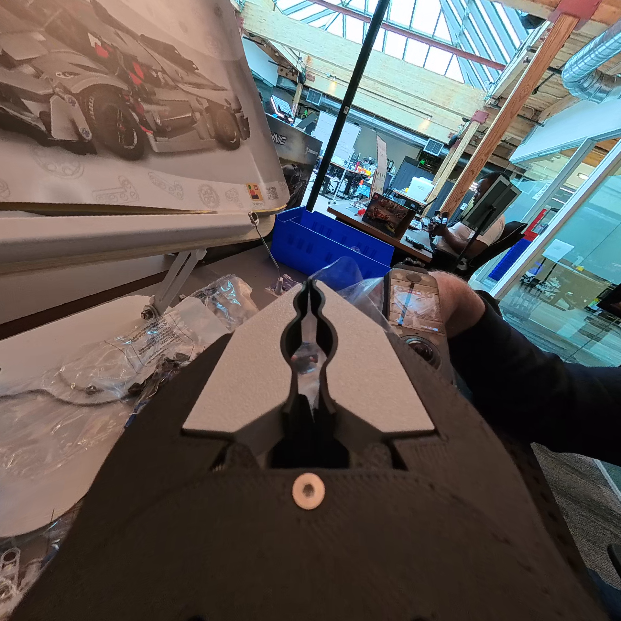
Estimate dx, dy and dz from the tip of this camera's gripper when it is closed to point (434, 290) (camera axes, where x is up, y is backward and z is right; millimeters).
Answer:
(0, -46, 94)

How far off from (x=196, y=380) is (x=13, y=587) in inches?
7.24

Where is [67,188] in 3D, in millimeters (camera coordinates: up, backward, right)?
(57, -122, -114)

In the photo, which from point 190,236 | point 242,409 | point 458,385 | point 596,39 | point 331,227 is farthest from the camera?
point 596,39

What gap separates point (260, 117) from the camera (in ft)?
0.84

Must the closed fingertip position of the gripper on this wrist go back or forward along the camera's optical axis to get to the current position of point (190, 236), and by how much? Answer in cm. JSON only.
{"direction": "forward", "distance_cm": 3.5}

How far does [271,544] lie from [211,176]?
23.4cm

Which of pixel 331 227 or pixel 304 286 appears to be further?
pixel 331 227

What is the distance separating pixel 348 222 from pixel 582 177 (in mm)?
4521

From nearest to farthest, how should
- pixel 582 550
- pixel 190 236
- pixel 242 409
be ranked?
1. pixel 242 409
2. pixel 190 236
3. pixel 582 550

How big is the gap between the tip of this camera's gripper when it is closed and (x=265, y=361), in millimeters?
77

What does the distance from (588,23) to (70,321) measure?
16.252 feet

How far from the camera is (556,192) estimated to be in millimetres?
4018

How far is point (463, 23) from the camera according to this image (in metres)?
4.44

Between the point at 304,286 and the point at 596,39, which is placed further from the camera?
the point at 596,39

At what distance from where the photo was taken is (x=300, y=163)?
2.056ft

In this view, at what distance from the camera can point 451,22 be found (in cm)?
469.7

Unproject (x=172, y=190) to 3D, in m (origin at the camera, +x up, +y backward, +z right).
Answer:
(0.081, -0.176, -0.093)

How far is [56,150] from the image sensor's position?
121 millimetres

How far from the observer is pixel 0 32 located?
0.365 ft

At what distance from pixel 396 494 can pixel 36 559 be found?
227 mm

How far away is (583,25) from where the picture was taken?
270.9 cm

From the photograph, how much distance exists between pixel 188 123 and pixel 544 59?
4.51 meters

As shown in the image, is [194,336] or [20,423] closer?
[20,423]

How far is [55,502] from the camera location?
0.17 m

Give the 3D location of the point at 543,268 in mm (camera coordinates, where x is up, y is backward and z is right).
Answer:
(600, -3706, 3310)

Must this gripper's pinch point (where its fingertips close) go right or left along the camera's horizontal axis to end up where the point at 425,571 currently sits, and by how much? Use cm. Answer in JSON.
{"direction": "right", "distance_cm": 1.8}
